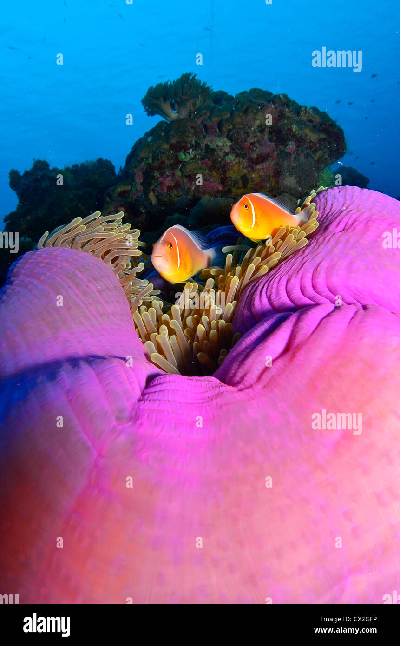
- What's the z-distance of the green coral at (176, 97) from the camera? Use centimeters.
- 113.8 cm.
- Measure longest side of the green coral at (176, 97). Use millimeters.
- 185 mm.
